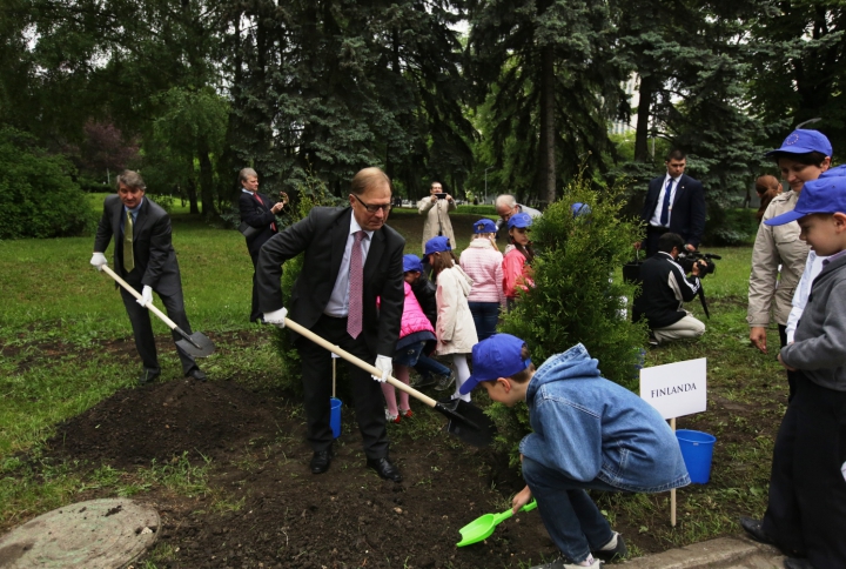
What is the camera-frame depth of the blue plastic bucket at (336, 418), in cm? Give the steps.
Edges: (335, 397), (334, 438)
True span parallel to the image plane ≈ 30.5 cm
Span in the image = √((335 - 334)² + (438 - 397)²) = 41 px
Focal length ≈ 570 px
Distance = focal length × true span / span in the image = 570 × 30.5 / 41 = 424.0 cm
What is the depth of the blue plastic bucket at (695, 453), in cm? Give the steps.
Edges: (695, 430), (696, 483)
True span parallel to the image plane ≈ 33.0 cm
Span in the image = √((696 - 695)² + (483 - 430)²) = 53 px
Distance = focal length × true span / span in the image = 570 × 33.0 / 53 = 354.9 cm
